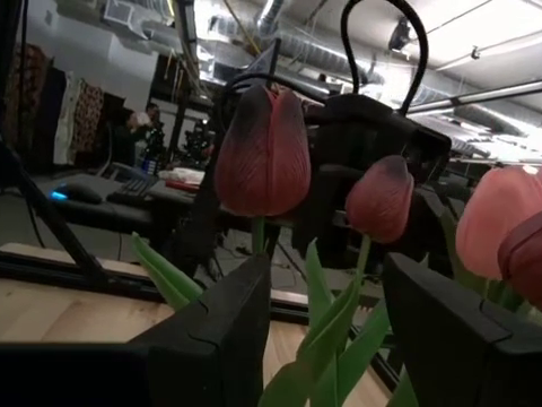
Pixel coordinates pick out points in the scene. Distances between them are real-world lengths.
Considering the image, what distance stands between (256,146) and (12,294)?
0.625m

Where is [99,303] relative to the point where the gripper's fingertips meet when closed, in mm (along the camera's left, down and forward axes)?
(304, 149, 526)

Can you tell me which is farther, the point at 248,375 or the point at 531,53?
the point at 531,53

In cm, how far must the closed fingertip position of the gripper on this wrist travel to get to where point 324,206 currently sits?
12.8

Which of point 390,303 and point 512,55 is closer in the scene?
point 390,303

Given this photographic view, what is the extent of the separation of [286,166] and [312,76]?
5.291m

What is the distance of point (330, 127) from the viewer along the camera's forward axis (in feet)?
1.049

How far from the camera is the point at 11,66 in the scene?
615mm

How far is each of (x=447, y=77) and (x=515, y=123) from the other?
1315 mm

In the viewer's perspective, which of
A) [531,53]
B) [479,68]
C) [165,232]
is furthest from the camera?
[479,68]

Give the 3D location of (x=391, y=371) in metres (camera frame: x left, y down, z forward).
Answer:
(-0.207, 0.289, 0.617)

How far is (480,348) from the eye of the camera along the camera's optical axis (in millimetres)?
58

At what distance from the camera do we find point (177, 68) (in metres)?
5.177

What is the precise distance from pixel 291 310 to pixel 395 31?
3978 mm

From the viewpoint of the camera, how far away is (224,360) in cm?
6.3

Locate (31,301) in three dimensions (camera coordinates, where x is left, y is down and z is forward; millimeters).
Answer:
(369, 151, 588)

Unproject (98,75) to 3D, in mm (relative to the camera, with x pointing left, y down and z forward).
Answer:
(2279, -1703, 5031)

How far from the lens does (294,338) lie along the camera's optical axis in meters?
0.681

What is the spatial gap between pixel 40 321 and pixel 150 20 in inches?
199.64

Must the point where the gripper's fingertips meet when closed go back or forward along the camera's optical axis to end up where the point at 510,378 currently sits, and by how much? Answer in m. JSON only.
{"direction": "back", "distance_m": 0.057}

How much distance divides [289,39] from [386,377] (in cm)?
456.0

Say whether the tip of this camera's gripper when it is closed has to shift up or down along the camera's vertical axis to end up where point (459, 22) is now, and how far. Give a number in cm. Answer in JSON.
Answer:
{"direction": "up", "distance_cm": 183.9}

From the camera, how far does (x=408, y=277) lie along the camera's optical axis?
0.086 metres

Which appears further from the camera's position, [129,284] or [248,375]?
[129,284]

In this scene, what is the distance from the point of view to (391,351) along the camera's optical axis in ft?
2.299

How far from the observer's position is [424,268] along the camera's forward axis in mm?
91

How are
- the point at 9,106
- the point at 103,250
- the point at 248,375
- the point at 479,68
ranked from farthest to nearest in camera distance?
the point at 479,68, the point at 103,250, the point at 9,106, the point at 248,375
